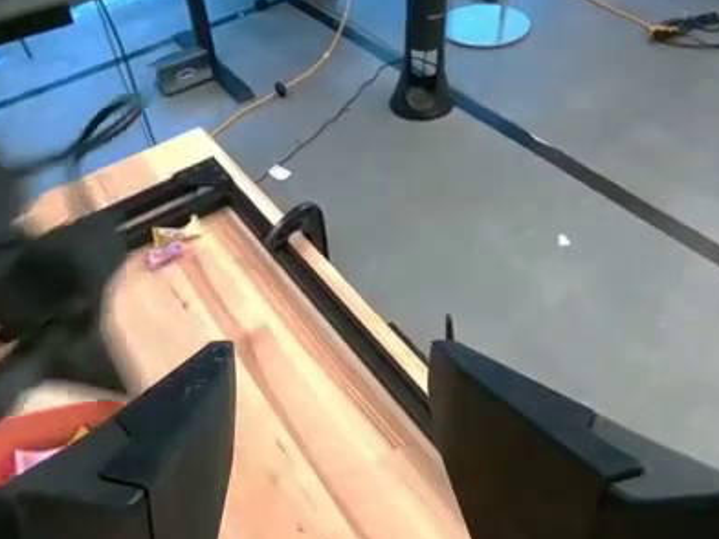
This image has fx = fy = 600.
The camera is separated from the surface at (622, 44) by 2.665 meters.
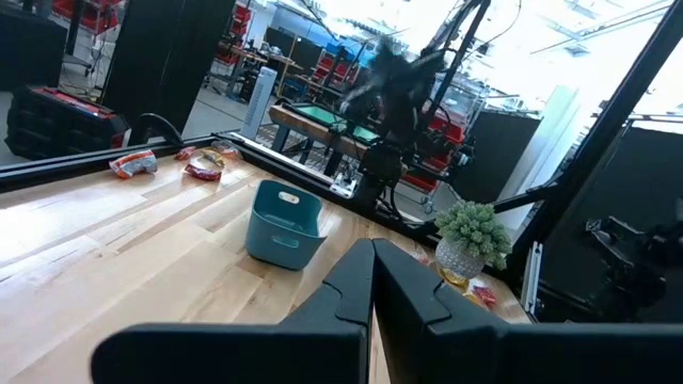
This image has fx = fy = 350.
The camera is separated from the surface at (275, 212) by 0.558 meters.
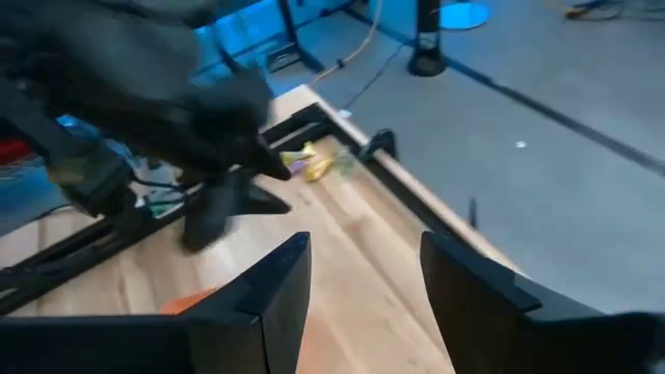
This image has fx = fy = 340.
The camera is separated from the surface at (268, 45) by 2.638 meters.
